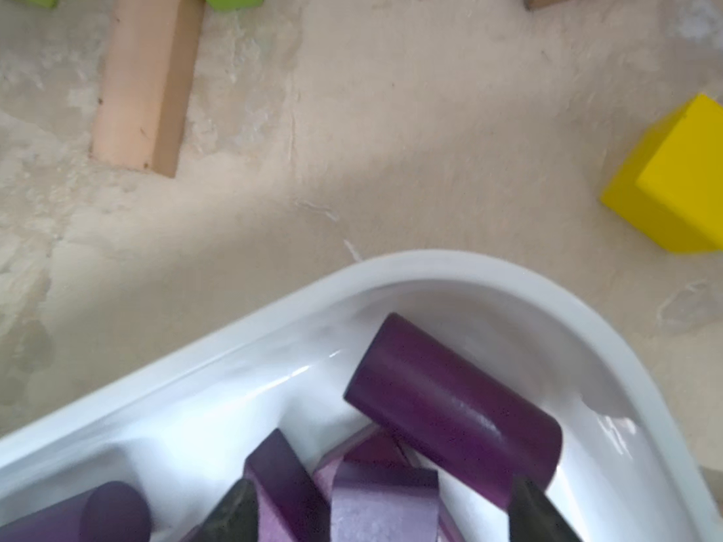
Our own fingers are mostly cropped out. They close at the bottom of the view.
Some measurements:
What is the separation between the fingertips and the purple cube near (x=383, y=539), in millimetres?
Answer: 43
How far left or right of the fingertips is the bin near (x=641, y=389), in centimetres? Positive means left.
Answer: -5.0
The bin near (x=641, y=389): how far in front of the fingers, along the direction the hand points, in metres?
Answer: 0.006
